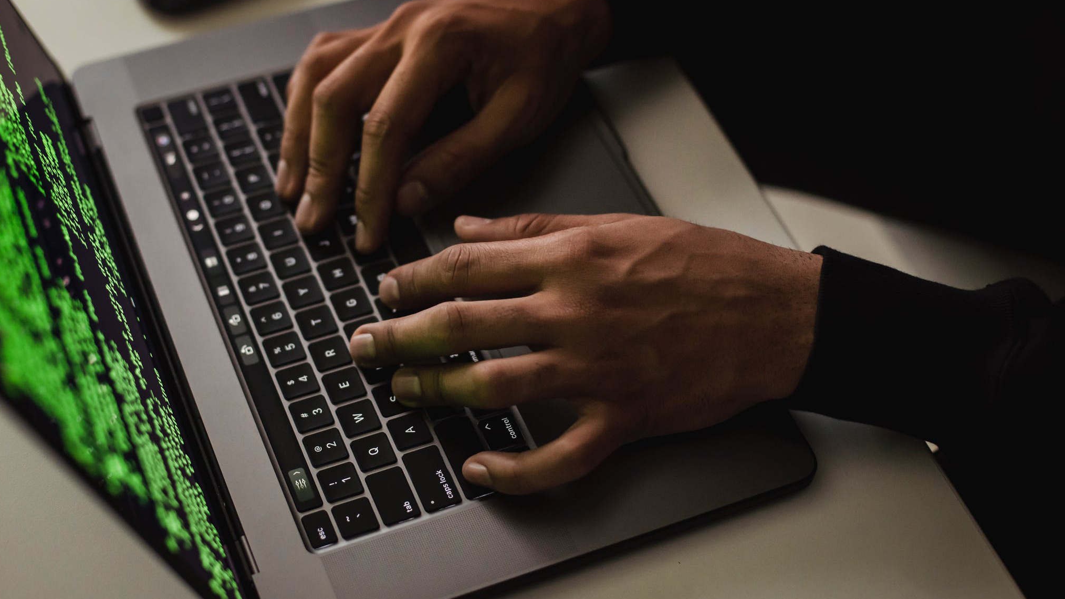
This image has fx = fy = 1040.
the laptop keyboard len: 25 cm.
